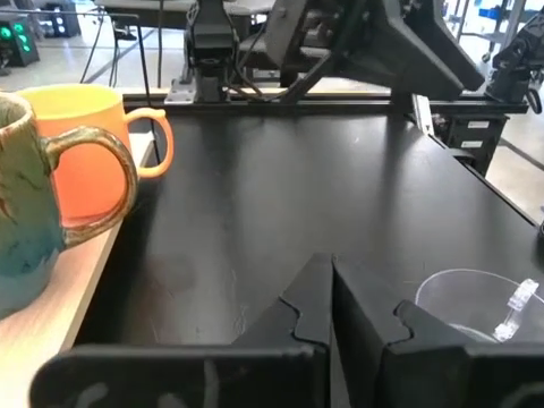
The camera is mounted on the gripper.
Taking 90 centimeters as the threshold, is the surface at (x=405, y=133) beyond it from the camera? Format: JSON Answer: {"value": false}
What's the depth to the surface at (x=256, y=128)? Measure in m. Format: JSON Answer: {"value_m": 0.589}
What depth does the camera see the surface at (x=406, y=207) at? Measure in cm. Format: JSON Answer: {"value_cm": 40.3}
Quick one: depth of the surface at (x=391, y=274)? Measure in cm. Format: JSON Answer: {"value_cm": 31.4}
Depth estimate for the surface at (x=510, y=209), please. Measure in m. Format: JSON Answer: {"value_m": 0.402}
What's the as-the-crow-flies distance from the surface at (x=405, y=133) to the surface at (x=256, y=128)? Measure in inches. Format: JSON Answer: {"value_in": 9.5}
